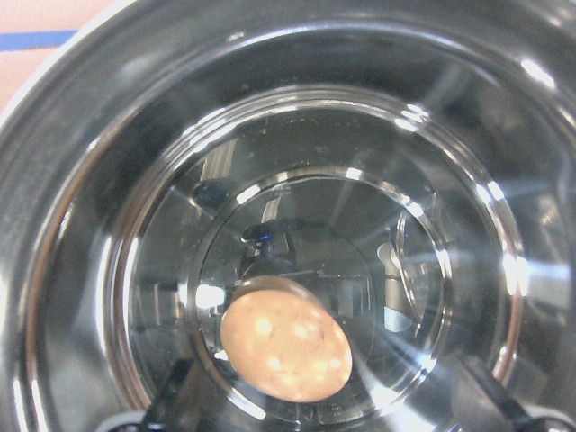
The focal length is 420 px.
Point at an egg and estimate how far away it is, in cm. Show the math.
Location: (284, 344)
Edges: (247, 381), (322, 306)
Size in pixels = sqrt((322 - 247)^2 + (381 - 306)^2) = 106 px
Real size: about 4.6 cm
Distance = focal length * real size / size in pixels = 420 * 4.6 / 106 = 18.2 cm
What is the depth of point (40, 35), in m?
0.228
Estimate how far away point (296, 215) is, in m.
0.212
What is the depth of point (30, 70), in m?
0.228
